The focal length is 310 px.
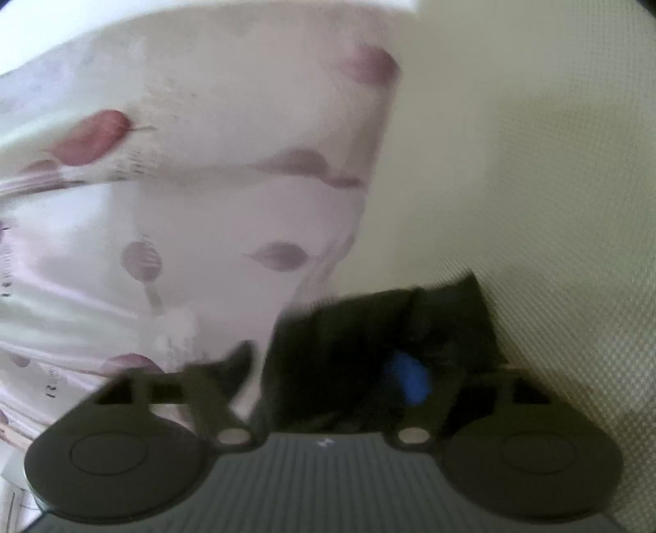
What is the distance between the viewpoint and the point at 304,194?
1.287 ft

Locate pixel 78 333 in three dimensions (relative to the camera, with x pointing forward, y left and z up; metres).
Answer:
(0.411, 0.467, -0.102)

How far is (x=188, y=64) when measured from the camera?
25.3 cm

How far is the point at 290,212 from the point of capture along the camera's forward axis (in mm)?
405

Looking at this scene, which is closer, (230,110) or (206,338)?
(230,110)

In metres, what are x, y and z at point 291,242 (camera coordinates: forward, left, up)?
(0.430, 0.054, 0.052)

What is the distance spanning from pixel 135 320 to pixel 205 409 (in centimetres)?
47.4

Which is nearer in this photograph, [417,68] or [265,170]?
[417,68]

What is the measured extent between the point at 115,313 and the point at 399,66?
21.90 inches

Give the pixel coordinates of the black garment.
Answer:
(369, 320)

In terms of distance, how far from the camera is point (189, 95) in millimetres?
269

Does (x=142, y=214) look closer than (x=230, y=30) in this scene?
No

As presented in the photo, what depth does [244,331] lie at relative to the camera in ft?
1.621

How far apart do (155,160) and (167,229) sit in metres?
0.123

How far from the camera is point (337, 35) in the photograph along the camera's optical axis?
0.272 m

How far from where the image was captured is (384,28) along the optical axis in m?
0.274

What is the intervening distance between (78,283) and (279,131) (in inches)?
16.28

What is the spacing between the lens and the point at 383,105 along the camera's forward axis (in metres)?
0.324
